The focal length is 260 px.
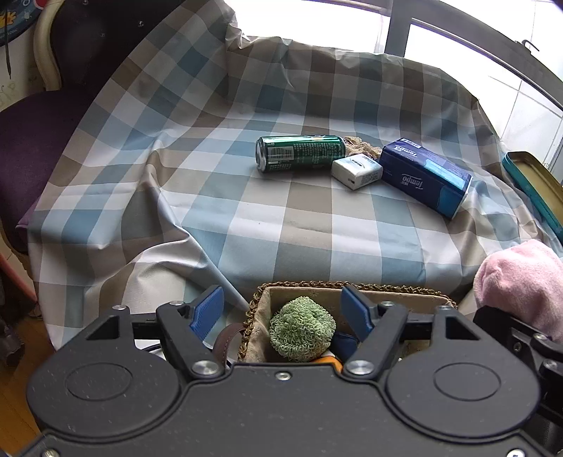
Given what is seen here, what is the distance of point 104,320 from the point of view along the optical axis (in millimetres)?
76

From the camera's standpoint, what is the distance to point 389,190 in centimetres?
40.3

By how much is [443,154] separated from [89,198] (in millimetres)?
769

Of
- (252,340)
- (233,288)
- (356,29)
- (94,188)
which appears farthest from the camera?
(356,29)

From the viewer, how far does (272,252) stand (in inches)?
11.73

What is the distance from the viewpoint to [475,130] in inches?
22.23

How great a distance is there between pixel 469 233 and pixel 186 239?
0.396 m

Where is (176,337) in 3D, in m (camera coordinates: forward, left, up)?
(0.074, 0.035, -0.034)

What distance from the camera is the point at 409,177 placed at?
38.7cm

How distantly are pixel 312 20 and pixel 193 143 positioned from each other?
2.059ft

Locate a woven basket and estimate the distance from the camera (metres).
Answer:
(257, 316), 0.235 metres

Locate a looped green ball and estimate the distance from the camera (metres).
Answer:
[301,329], 0.219 metres

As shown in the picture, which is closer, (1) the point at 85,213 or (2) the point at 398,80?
(1) the point at 85,213

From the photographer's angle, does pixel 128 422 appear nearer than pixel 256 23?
Yes

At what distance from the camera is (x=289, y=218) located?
335mm

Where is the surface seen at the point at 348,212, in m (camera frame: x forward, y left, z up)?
(0.354, -0.087, 0.025)

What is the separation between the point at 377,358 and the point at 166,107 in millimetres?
627

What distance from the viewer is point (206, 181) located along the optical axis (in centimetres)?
37.6

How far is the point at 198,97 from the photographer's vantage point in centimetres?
55.8
